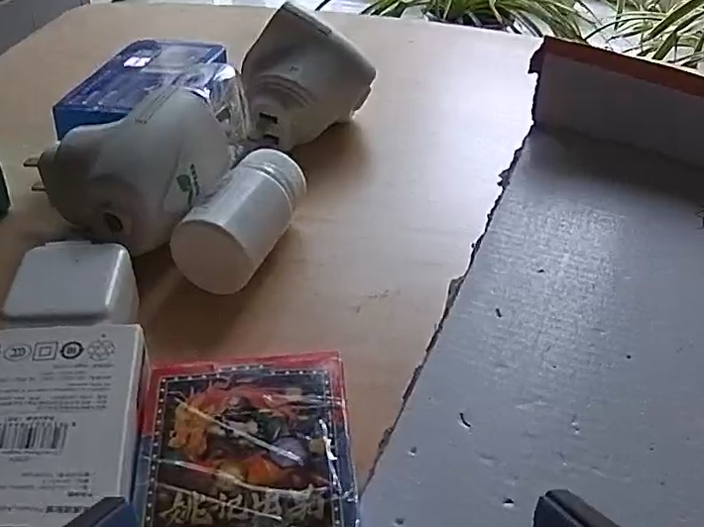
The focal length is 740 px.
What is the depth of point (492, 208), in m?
0.309
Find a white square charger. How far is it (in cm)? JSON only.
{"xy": [73, 283], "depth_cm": 23.4}
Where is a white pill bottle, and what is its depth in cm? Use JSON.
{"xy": [237, 219], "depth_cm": 25.5}
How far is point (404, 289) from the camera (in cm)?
27.2
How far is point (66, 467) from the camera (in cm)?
17.1
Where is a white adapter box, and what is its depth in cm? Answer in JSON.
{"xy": [34, 427], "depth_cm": 17.9}
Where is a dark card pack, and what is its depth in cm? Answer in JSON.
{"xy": [247, 496], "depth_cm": 17.2}
